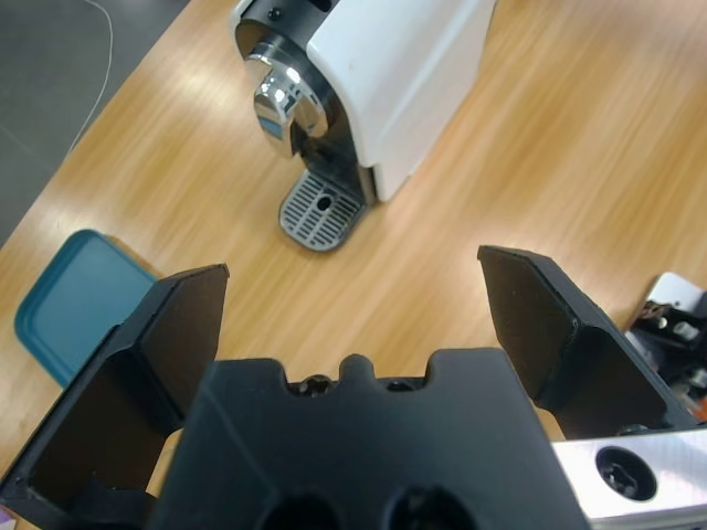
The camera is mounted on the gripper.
Prompt: For the log: distance between the surface at (x=334, y=189) and the surface at (x=341, y=277)? In centimeters, please.
Response: 9.9 cm

Prompt: What distance is the surface at (x=602, y=72) from the camera at? In centimeters, please.
Response: 36.8 cm

Prompt: what's the real distance the surface at (x=515, y=54) to the surface at (x=531, y=120)
In centimeters, please.
Response: 8.9 cm

Prompt: camera to the surface at (x=531, y=120) distance pls
In centimeters, please.
Response: 37.1 cm

Prompt: Measure the straight-line distance from the surface at (x=602, y=72) to the surface at (x=675, y=316). In centimeters, please.
Response: 28.3 cm

Prompt: I want the one farther from the camera, the surface at (x=645, y=202) or the surface at (x=675, y=316).
Response: The surface at (x=645, y=202)

